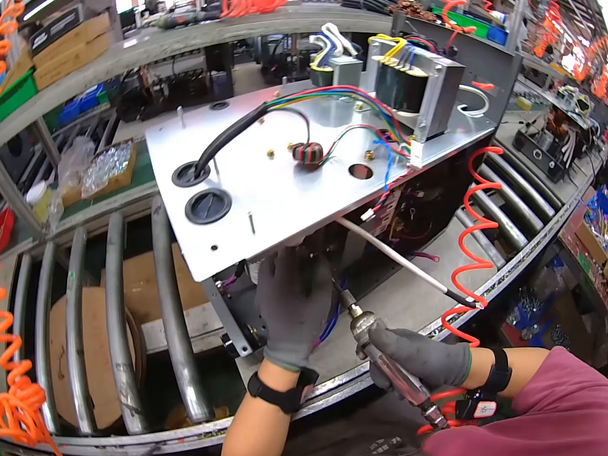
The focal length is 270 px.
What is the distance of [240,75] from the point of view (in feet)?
3.748

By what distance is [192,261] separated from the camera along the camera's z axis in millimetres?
181

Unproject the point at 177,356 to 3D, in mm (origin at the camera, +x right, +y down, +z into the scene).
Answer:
(-233, 235, 411)

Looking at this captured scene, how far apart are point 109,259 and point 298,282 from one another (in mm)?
534

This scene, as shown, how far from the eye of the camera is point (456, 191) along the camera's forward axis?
1.816 feet

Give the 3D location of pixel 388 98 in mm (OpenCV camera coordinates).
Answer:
(104, -160, 290)

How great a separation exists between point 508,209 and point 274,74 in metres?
1.106

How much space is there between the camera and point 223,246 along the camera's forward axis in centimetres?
19.0

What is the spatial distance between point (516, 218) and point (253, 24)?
0.964 metres

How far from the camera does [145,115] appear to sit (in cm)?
97.6

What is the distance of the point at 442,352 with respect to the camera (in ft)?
0.838

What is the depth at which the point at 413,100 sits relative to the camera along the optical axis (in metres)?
0.273

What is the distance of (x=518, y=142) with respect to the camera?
82.7 centimetres

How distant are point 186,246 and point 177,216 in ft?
0.117

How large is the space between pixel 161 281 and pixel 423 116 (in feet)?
1.808

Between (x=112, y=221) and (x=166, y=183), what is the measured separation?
1.804 ft

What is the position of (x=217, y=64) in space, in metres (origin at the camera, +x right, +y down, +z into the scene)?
(-0.369, -0.683, 0.931)

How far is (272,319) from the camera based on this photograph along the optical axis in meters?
0.293
